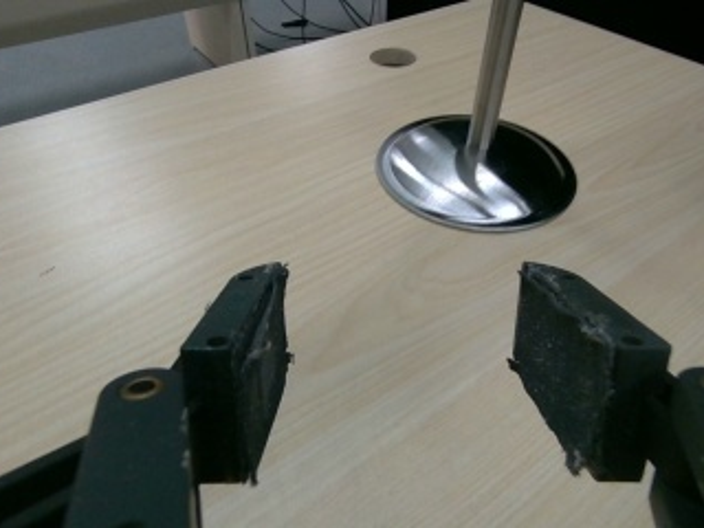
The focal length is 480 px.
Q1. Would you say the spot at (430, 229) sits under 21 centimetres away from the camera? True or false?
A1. False.

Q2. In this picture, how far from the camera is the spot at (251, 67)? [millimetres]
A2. About 520 millimetres.

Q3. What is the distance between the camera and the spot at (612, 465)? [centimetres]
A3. About 7.4 centimetres.

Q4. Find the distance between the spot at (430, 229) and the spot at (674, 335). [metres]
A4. About 0.154 metres.

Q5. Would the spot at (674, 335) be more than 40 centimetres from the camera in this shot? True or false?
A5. False.

